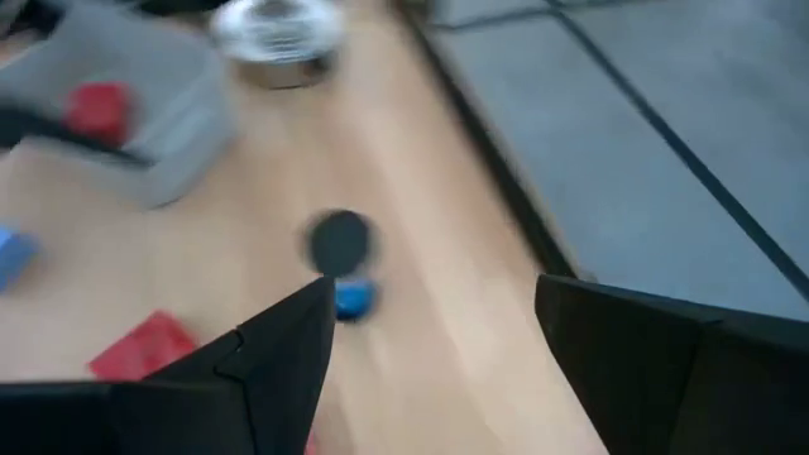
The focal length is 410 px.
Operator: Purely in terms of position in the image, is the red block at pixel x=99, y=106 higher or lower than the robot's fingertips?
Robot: higher
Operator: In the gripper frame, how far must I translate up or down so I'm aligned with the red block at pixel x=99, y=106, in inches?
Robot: 1.1 in up
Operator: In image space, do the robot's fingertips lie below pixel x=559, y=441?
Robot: no
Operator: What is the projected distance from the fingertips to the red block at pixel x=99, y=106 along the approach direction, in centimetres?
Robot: 30.2 cm
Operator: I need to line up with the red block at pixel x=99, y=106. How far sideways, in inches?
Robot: 11.7 in left
